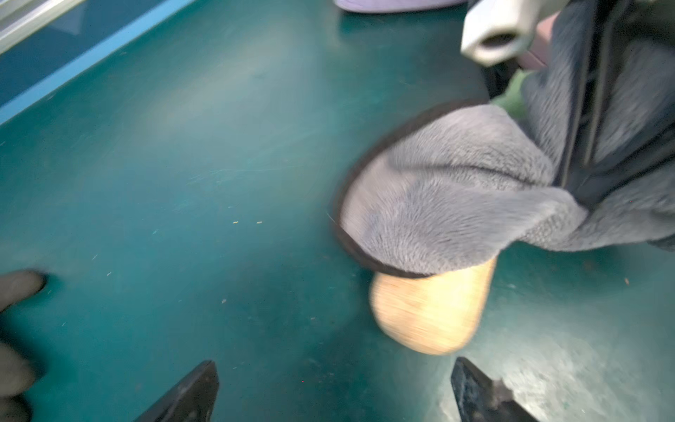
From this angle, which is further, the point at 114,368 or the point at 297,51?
the point at 297,51

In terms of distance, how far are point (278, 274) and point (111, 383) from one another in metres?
0.156

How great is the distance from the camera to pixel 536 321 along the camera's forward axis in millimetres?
147

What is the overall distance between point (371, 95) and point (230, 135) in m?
0.151

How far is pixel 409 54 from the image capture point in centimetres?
23.9

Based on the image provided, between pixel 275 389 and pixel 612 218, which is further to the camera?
pixel 275 389

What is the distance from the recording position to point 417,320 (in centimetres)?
12.9

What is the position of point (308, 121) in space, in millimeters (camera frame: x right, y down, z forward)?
(-27, -87, 235)

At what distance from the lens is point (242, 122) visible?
0.827 feet

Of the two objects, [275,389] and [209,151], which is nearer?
[275,389]

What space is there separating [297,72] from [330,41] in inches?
2.07

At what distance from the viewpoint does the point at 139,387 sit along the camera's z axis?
18.2 cm

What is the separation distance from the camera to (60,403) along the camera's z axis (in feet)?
0.625

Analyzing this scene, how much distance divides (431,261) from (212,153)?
0.232 meters

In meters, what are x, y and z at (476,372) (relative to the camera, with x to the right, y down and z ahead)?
(0.051, 0.054, 0.085)

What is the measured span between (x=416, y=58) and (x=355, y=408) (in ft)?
0.930

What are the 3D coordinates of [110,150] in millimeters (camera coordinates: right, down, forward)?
(-267, -71, 280)

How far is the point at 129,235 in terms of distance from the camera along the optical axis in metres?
0.232

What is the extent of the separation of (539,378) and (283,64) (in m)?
0.334

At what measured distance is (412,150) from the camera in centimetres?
13.8

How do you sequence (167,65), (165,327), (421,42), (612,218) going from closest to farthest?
(612,218) < (165,327) < (421,42) < (167,65)

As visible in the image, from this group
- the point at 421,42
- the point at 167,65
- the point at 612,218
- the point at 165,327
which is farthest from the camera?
the point at 167,65

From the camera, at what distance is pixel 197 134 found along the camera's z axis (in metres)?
0.260
